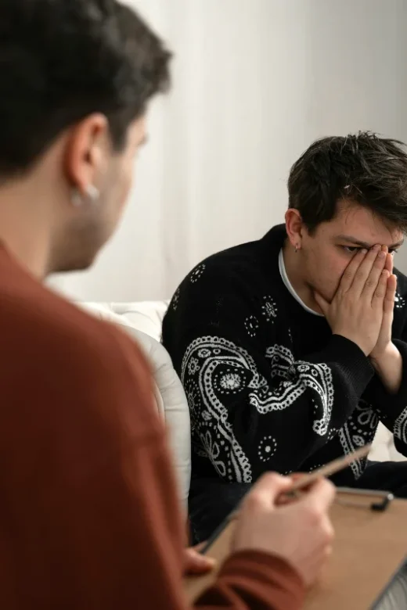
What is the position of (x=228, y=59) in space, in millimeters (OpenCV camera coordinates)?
(74, -735, 2396)

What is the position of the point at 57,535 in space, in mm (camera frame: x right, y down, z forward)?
(-93, 147, 512)

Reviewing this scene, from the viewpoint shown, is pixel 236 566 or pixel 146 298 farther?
pixel 146 298

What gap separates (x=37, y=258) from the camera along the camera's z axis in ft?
2.00

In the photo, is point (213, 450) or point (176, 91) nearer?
point (213, 450)

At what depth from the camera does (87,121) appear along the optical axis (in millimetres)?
583

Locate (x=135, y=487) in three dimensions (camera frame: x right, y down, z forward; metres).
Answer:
(-0.04, 0.12, 0.52)

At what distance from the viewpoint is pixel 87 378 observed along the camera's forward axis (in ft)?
1.68

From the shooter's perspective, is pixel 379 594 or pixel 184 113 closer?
pixel 379 594

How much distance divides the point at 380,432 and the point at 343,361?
0.70 metres

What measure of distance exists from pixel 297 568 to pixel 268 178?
79.4 inches

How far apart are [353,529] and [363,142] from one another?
2.83 feet

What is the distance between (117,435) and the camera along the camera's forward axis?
0.52 m

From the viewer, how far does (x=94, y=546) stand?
519 mm

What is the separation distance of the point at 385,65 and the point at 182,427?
75.1 inches

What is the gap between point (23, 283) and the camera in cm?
54

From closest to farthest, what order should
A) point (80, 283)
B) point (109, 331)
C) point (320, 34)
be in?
point (109, 331) < point (80, 283) < point (320, 34)

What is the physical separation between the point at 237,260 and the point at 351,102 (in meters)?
1.42

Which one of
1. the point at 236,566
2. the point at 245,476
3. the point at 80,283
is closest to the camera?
the point at 236,566

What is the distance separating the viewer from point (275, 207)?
2596 mm

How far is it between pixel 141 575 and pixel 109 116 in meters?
0.33

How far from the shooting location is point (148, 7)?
2123mm

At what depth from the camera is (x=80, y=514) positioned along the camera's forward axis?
0.51 m
